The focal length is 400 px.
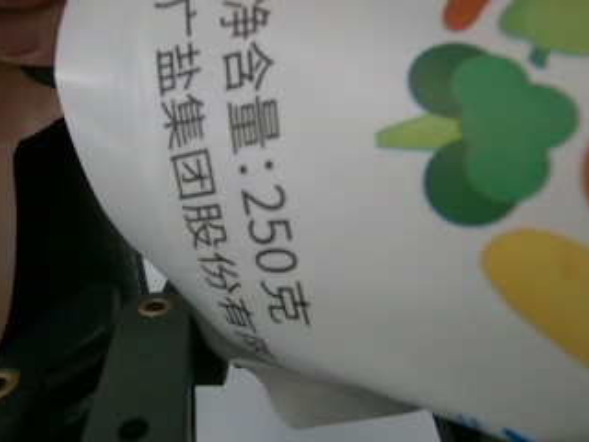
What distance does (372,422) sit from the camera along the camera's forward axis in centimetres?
17.8

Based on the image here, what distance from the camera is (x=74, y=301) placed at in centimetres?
32.7

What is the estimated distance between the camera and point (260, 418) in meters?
0.210

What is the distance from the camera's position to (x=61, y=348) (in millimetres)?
287

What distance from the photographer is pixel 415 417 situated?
0.171m
